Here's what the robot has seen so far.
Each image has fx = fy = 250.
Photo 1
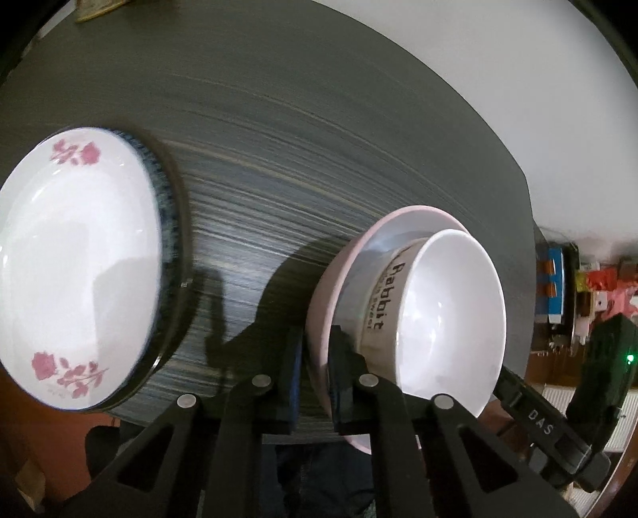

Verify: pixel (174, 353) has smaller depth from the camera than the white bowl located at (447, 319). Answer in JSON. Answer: {"estimate": true}
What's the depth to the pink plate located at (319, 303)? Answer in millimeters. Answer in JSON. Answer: {"estimate_mm": 115}
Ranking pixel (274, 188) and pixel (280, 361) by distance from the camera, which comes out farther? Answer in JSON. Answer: {"estimate": "pixel (274, 188)"}
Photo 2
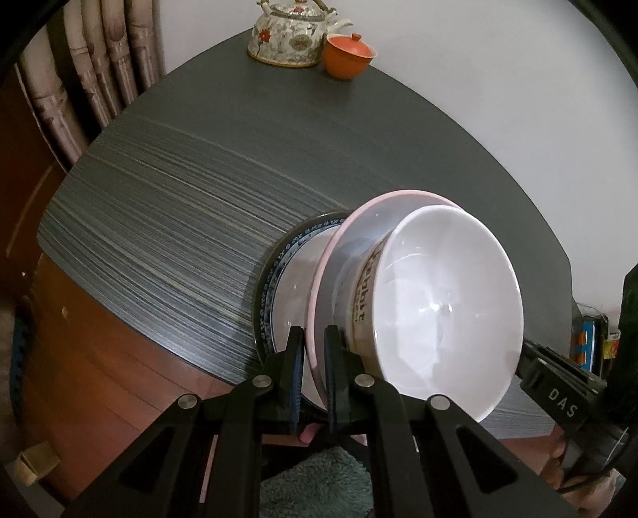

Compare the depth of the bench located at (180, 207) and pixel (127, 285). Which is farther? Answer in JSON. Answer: {"estimate": "bench located at (180, 207)"}
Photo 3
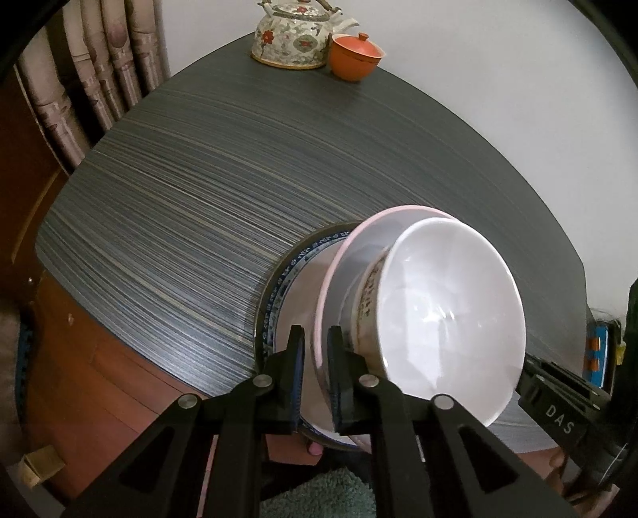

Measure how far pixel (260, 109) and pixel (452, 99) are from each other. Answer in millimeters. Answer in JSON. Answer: {"estimate_mm": 376}
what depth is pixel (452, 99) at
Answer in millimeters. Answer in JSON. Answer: {"estimate_mm": 344}
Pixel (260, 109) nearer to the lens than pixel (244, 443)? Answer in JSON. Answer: {"estimate": false}
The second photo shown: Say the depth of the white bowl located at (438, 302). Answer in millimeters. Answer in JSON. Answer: {"estimate_mm": 139}
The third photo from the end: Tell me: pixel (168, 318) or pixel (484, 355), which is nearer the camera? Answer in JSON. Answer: {"estimate": "pixel (168, 318)"}
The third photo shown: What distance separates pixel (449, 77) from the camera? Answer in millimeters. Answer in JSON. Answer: {"estimate_mm": 306}
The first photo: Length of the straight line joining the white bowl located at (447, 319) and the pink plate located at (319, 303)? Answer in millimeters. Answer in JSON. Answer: {"estimate_mm": 112}
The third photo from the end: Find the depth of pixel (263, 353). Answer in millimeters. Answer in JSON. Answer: {"estimate_mm": 156}
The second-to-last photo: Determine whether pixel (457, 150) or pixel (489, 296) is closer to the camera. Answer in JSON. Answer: {"estimate": "pixel (489, 296)"}
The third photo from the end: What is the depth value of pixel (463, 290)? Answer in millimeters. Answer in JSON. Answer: {"estimate_mm": 155}
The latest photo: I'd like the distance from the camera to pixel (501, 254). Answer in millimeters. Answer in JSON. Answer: {"estimate_mm": 286}
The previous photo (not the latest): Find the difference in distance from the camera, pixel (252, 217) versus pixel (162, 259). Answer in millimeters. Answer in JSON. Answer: {"estimate_mm": 34}
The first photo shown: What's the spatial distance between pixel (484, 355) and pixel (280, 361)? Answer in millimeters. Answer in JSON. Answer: {"estimate_mm": 155}
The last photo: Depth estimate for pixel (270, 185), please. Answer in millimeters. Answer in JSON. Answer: {"estimate_mm": 222}
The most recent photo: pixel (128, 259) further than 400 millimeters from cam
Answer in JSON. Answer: {"estimate": false}
